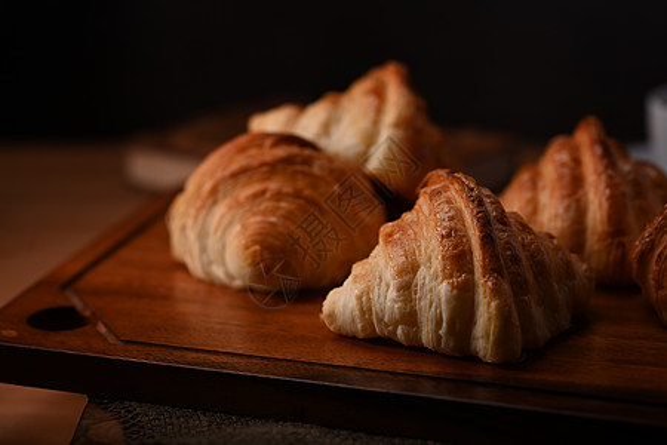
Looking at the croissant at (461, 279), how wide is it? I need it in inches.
around 3.1 in
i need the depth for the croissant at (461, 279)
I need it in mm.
around 525 mm
